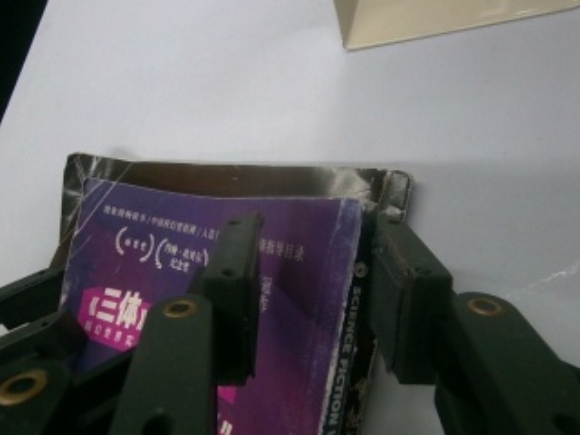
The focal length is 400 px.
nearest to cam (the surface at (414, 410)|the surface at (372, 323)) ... the surface at (372, 323)
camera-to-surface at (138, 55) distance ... 26.9 centimetres
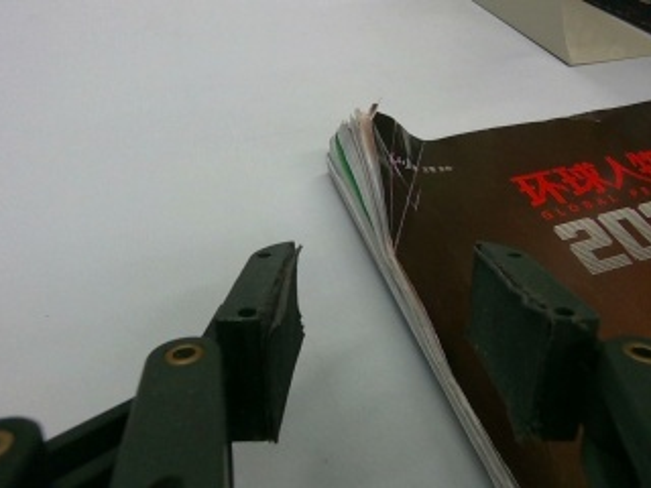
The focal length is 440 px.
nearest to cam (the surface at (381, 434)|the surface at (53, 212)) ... the surface at (381, 434)
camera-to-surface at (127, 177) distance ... 17.5 centimetres
